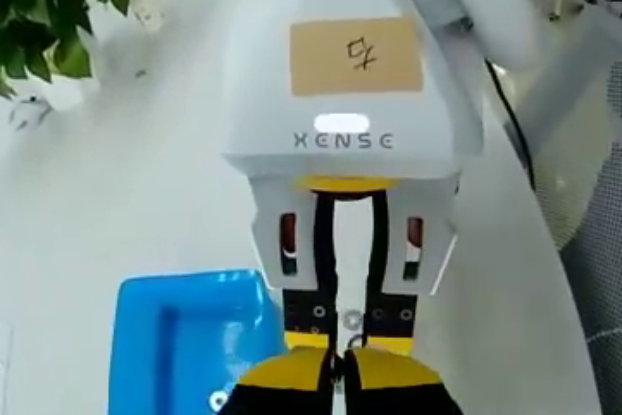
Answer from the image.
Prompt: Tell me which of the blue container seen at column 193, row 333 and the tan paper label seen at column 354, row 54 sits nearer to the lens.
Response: The tan paper label is closer.

